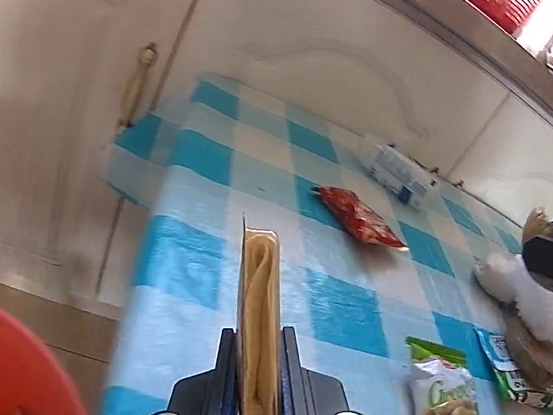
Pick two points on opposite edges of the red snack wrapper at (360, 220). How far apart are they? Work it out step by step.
Actual span ≈ 7.3 cm
Edge pixels: (322, 186), (390, 248)
Span in the image = √((390 − 322)² + (248 − 186)²) = 92 px
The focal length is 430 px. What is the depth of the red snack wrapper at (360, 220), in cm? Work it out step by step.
Depth = focal length × actual span ÷ span in the image = 430 × 7.3 ÷ 92 = 34.1 cm
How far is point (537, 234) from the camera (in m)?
0.194
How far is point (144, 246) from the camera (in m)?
0.228
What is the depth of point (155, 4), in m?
0.401
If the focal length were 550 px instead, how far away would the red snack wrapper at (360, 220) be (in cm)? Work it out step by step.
Depth = focal length × actual span ÷ span in the image = 550 × 7.3 ÷ 92 = 43.6 cm
